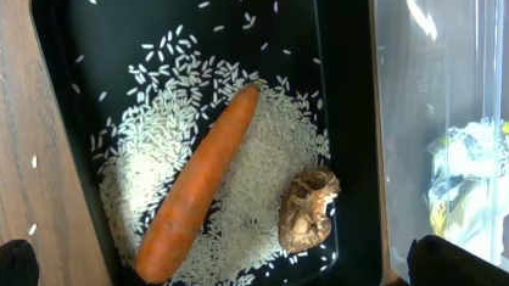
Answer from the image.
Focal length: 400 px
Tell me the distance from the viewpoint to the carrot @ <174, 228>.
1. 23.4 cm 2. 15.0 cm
1
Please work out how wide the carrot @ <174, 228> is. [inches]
0.9 in.
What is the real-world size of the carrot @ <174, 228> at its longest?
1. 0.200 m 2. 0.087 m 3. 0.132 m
3
